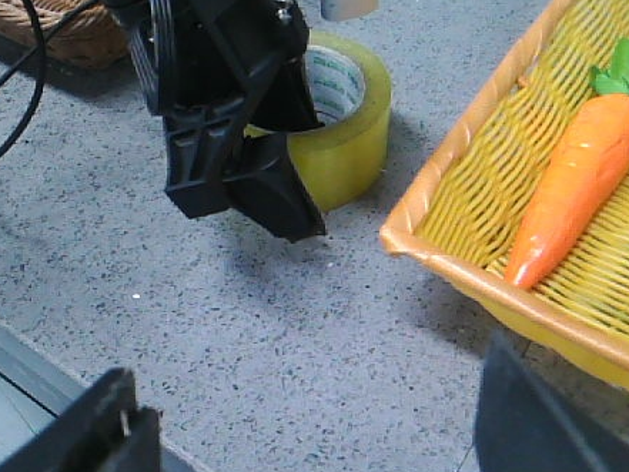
(1) The surface at (459,350) or the surface at (427,80), which one's closer?
A: the surface at (459,350) B: the surface at (427,80)
Solution: A
(2) So is the surface at (343,411) further from the camera than 9in, would you say?
A: No B: Yes
Solution: B
(3) If I'm looking through this camera, how far away is the surface at (313,464)?
A: 6.0in B: 12.0in
Solution: B
(4) distance camera the surface at (425,200)
A: 7.1in B: 12.2in
Solution: B
(5) What's the depth of the surface at (246,394) in this frame?
A: 25.3in B: 12.8in
Solution: B
(6) how far away is the surface at (290,19) from the camera in this shot
A: 12.2in B: 6.7in C: 3.7in D: 22.1in
Solution: A
(7) Distance, the surface at (313,464) to the surface at (425,200)?
A: 8.1in B: 3.0in C: 4.9in
Solution: C
